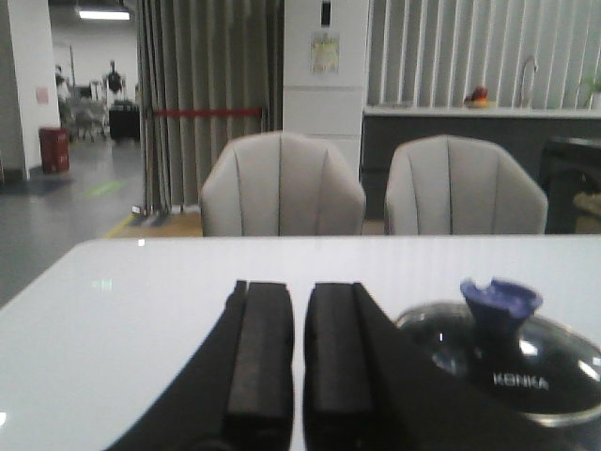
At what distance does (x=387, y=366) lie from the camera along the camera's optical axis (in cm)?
7.8

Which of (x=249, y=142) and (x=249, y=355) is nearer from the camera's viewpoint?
(x=249, y=355)

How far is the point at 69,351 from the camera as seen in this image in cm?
51.8

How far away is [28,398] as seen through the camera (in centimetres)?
43.9

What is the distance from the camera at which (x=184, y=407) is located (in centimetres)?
7.0

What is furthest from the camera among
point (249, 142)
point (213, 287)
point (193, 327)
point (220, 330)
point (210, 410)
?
point (249, 142)

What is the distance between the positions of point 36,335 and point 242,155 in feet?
2.891

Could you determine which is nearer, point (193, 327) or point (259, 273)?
point (193, 327)

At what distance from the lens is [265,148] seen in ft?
4.581

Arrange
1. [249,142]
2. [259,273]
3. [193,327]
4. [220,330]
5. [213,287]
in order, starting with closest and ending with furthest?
[220,330], [193,327], [213,287], [259,273], [249,142]

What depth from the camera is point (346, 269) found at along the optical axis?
779mm

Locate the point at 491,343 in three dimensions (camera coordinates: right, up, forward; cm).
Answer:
(14.5, -10.6, 35.4)

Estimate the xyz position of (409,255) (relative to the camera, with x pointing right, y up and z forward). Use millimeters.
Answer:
(200, -93, 851)

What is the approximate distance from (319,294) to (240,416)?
0.121 ft

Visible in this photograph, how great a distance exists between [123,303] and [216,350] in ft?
1.986

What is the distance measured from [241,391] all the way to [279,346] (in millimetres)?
13

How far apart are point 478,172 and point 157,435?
1455mm

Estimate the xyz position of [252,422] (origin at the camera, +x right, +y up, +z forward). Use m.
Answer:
(-0.008, -0.034, 0.072)

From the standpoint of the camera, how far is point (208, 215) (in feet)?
4.176

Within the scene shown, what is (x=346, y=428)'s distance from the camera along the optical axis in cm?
7.5

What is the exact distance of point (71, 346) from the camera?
0.529m

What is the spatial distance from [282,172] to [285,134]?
0.404 ft
